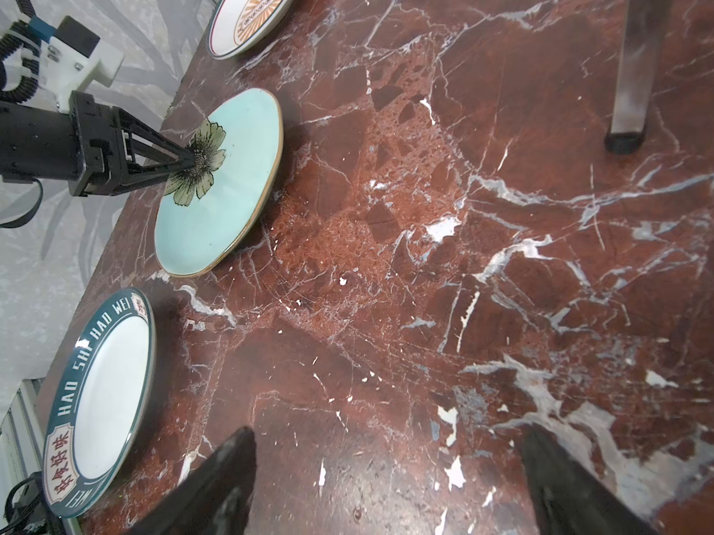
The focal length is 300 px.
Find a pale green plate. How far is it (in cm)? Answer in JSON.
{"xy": [201, 229], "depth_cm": 32.1}
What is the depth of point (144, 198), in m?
0.45
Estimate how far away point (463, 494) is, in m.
0.14
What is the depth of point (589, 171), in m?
0.16
